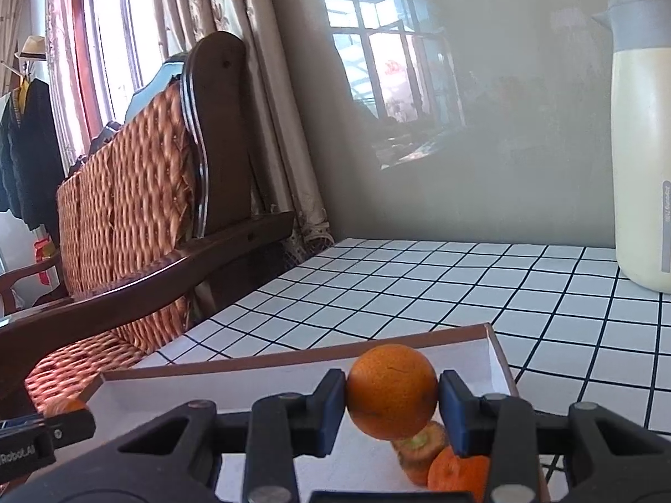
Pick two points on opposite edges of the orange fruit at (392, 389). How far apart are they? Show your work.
Actual size ≈ 3.3 cm
Endpoints: (392, 344), (392, 440)
Size in the image = 440 - 344 = 96 px
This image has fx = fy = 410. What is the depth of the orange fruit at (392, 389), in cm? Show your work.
Distance = focal length * actual size / size in the image = 410 * 3.3 / 96 = 14.1 cm
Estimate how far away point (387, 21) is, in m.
0.508
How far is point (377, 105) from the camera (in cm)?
58.0
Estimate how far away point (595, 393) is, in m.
0.240
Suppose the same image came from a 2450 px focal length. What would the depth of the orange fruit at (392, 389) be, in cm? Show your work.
Distance = focal length * actual size / size in the image = 2450 * 3.3 / 96 = 84.2 cm
